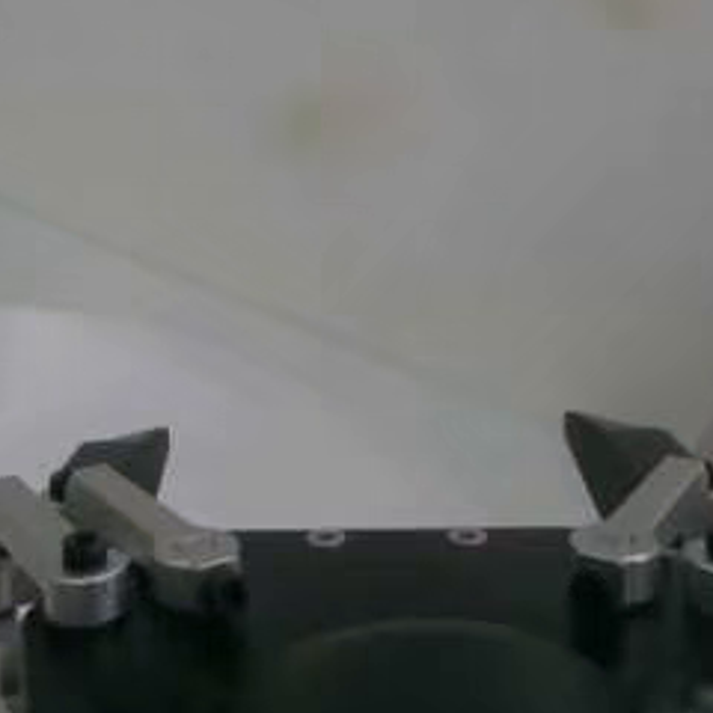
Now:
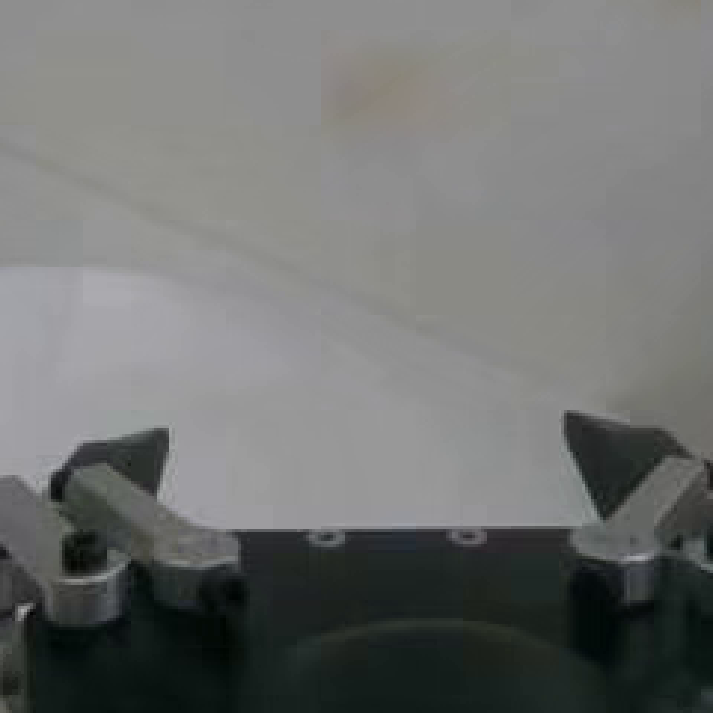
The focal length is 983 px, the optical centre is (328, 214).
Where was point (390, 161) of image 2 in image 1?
[339, 193]
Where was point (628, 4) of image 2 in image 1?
[571, 37]
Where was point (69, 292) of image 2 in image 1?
[7, 333]
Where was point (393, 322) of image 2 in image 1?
[344, 351]
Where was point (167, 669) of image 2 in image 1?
on the gripper
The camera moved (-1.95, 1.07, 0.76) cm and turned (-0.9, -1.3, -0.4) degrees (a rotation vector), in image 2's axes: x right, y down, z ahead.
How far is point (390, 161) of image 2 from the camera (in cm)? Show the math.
In image 1: (339, 193)
Lens distortion: small
Without the rotation = (339, 193) rotated by (0.9, 1.3, 0.4) degrees = (362, 178)
Shift in x = 362 - 390 = -28 px
Pixels from centre = 362 - 328 = 34 px
Depth = (focal length * move right - pixels from centre * move ahead) / shift = (983 * (-1.95) - 34 * 0.76) / (-28) = (-1916.85 - 25.84) / (-28) = -1942.69 / (-28) = 69.4 cm
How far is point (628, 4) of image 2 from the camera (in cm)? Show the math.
In image 1: (571, 37)
Lens distortion: small
Without the rotation = (571, 37) rotated by (0.9, 1.3, 0.4) degrees = (597, 22)
Shift in x = 597 - 628 = -31 px
Pixels from centre = 597 - 328 = 269 px
Depth = (focal length * move right - pixels from centre * move ahead) / shift = (983 * (-1.95) - 269 * 0.76) / (-31) = (-1916.85 - 204.44) / (-31) = -2121.29 / (-31) = 68.4 cm
